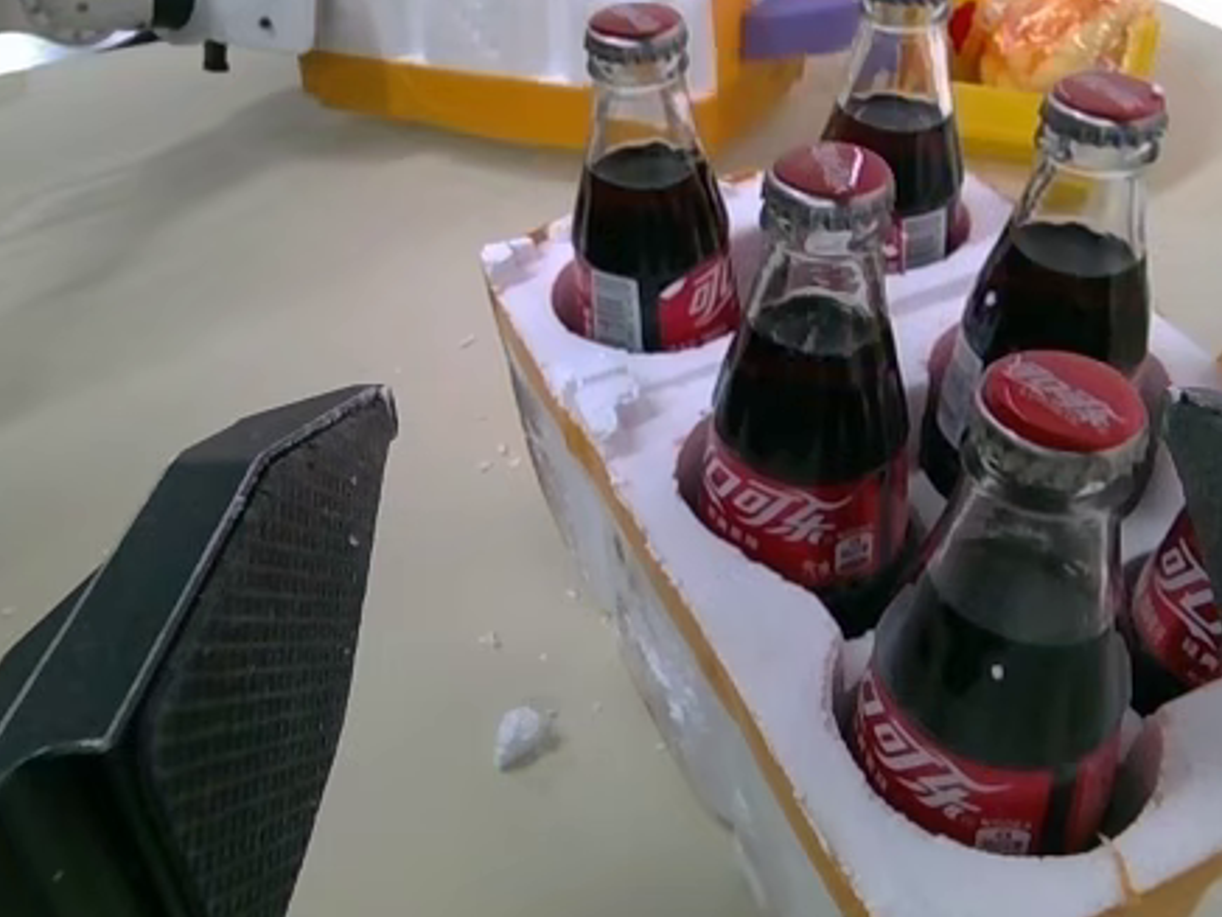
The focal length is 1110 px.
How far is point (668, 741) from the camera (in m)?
0.315
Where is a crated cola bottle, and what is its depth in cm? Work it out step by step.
Pixel: (993, 691)
Edge pixels: (969, 842), (1047, 351)
Size in the image = sqrt((1047 - 969)^2 + (842 - 351)^2) = 497 px
Physical size ≈ 9.1 cm
Distance = focal length * physical size / size in the image = 1110 * 9.1 / 497 = 20.3 cm
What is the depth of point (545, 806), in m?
0.313
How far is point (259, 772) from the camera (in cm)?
7.0
